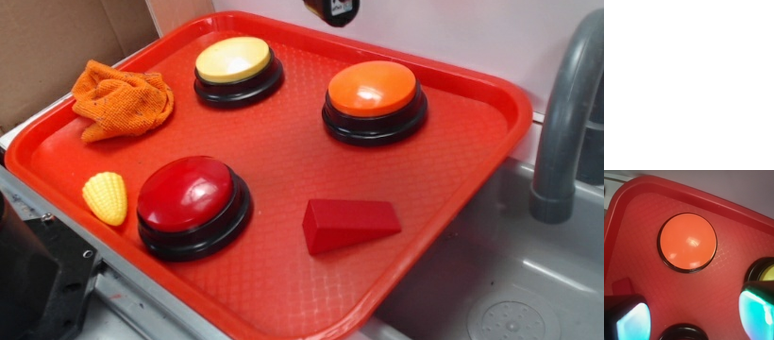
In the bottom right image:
Q1. Width across the orange button at [687, 243], please. [millimeters]
A1. 73 mm

